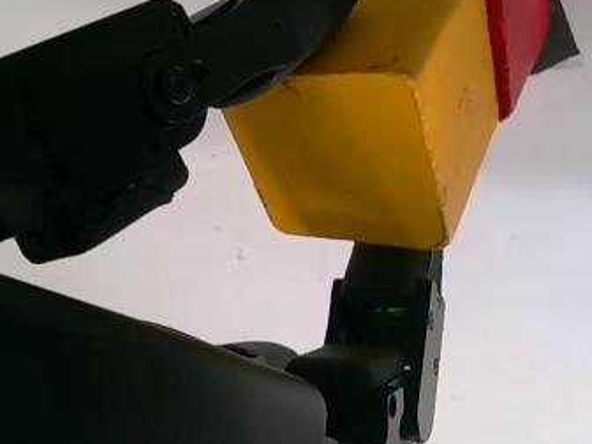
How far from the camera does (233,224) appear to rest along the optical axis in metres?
0.348

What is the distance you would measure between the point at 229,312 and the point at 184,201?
8.6 centimetres

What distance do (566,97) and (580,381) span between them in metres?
0.151

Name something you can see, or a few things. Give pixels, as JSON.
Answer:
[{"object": "yellow block", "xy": [369, 129]}]

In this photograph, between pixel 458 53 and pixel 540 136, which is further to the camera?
pixel 540 136

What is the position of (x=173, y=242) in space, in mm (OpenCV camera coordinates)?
(-68, 11, 382)

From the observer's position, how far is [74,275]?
455 millimetres

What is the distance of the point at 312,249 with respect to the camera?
1.103 feet

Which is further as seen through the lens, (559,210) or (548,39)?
(559,210)

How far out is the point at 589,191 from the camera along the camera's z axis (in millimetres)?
247

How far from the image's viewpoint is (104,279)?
0.442 metres

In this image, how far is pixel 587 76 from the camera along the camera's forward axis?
21.9cm

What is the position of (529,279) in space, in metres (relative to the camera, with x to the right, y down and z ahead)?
(0.096, 0.023, 0.289)

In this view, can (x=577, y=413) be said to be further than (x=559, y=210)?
Yes

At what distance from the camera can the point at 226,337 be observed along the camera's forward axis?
0.430m

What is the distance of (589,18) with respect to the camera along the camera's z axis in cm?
20.6

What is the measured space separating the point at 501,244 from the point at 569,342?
2.36 inches

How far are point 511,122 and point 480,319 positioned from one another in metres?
0.111
